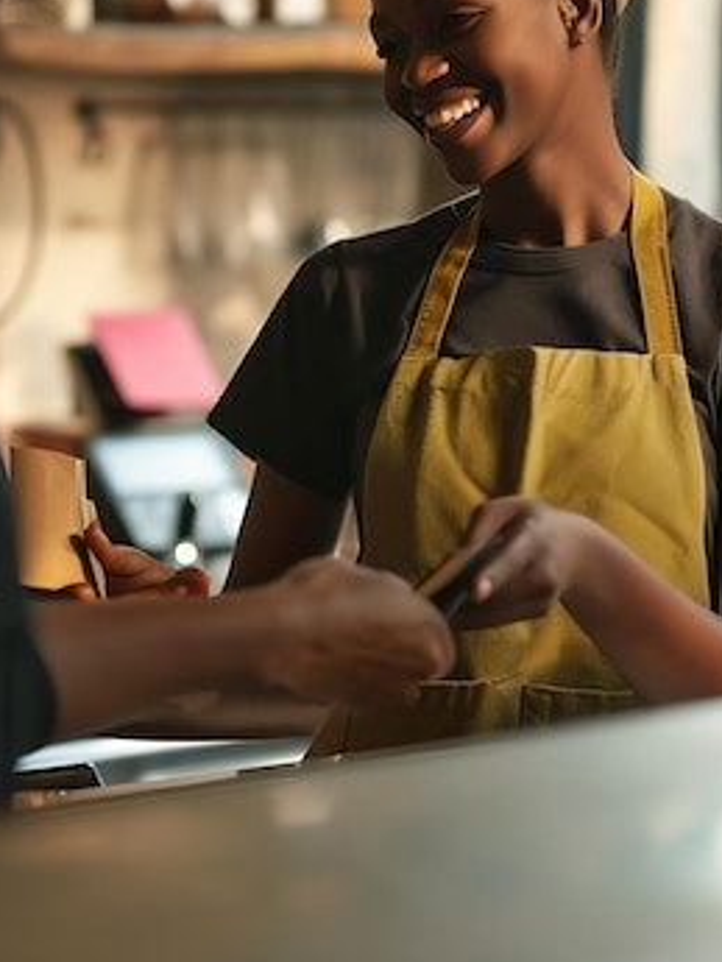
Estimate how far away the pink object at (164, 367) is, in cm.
346.4
